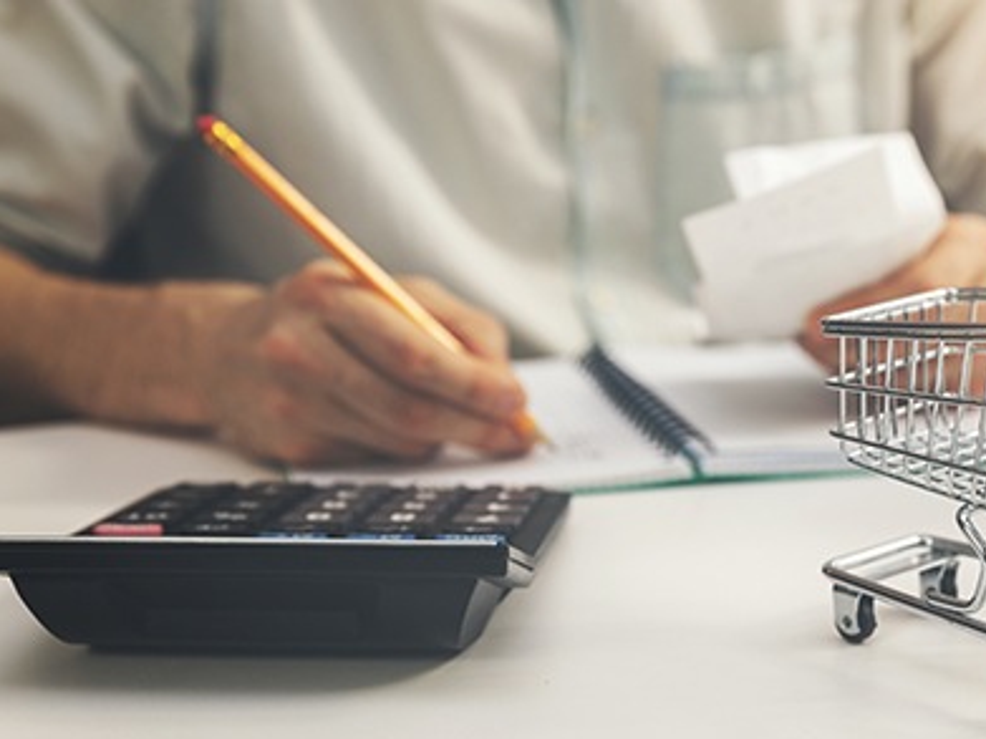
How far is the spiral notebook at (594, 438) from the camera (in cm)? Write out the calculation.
Endpoints: (291, 470), (830, 428)
True size ≈ 27.2 cm
Apparent size = sqrt((830 - 291)^2 + (470 - 428)^2) = 541 px
Focal length ≈ 1590 px
Depth = focal length * true size / apparent size = 1590 * 27.2 / 541 = 79.9 cm
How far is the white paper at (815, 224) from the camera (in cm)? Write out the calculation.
Endpoints: (692, 260), (945, 207)
True size ≈ 12.1 cm
Apparent size = sqrt((945 - 692)^2 + (260 - 207)^2) = 258 px
Depth = focal length * true size / apparent size = 1590 * 12.1 / 258 = 74.6 cm
